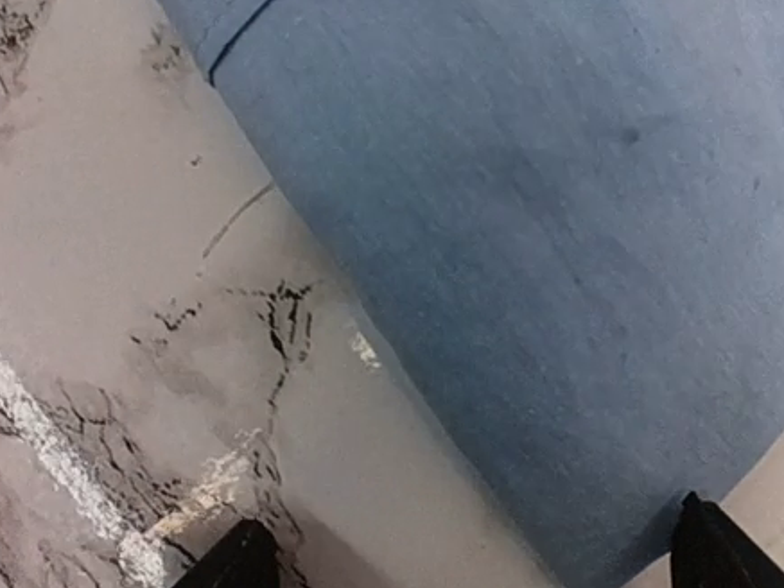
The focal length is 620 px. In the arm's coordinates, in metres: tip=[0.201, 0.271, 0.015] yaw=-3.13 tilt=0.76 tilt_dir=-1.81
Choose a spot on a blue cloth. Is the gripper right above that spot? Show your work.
Blue cloth: pixel (612, 94)
Going straight down, the gripper lands at: (455, 545)
Error right in the picture ≈ 0.020 m
Error up in the picture ≈ 0.074 m
Picture right, in the arm's axes = (cos(yaw), sin(yaw)) = (cos(-3.13), sin(-3.13)) = (-1.000, -0.012)
Picture up, in the arm's axes = (-sin(yaw), cos(yaw)) = (0.012, -1.000)
Move = error right × picture right + error up × picture up = 0.020 × (-1.000, -0.012) + 0.074 × (0.012, -1.000) = (-0.019, -0.074) m
Goal = tip + move = (0.201, 0.271) + (-0.019, -0.074) = (0.182, 0.197) m
Distance to move = √((-0.019)² + (-0.074)²) = 0.076 m
Lined up (within 0.02 m)? 0.076 ≥ 0.02, so no
